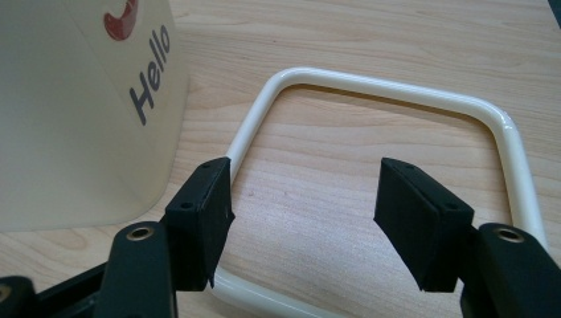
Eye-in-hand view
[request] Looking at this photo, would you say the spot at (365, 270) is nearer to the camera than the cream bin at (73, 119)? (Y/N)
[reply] N
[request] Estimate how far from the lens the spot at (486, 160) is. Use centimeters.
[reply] It's 17.4cm away.
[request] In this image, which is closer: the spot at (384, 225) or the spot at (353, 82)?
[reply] Should be the spot at (384, 225).
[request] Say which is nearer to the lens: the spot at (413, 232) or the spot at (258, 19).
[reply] The spot at (413, 232) is nearer the lens.
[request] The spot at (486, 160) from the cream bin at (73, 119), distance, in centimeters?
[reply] It comes to 21.5cm.
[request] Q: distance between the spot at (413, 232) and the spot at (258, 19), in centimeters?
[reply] Straight line: 26.0cm.
